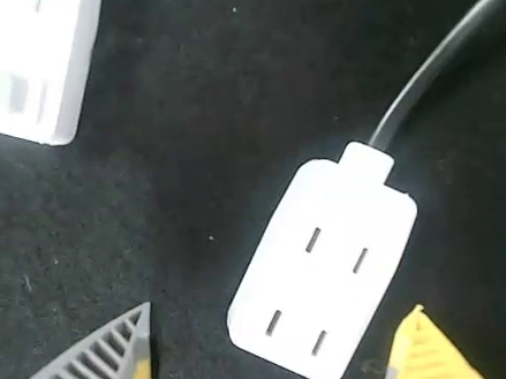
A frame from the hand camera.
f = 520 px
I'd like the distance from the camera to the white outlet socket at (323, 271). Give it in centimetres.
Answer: Roughly 12.1cm
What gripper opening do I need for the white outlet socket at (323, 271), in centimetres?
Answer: Roughly 3.1cm
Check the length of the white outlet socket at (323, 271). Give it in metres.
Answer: Roughly 0.057m
